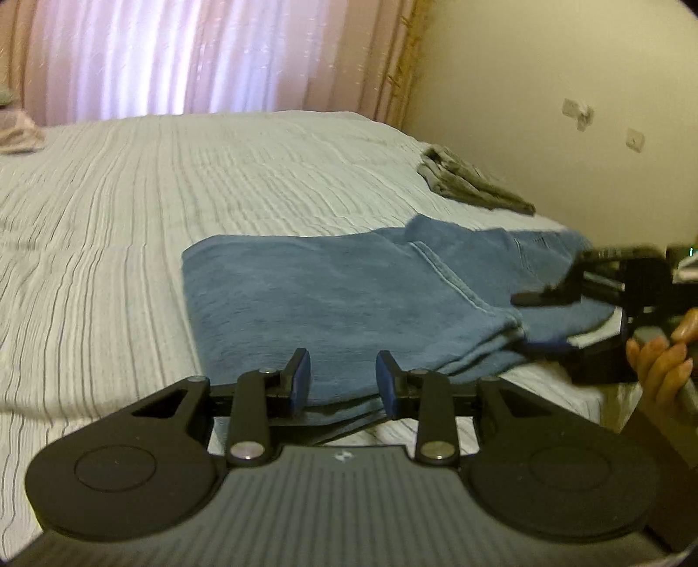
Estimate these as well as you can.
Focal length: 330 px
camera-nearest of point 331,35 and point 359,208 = point 359,208
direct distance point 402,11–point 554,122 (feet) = 5
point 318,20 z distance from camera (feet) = 5
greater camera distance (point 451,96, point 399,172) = point 451,96
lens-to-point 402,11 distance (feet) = 6
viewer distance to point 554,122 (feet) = 5
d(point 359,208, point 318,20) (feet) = 6
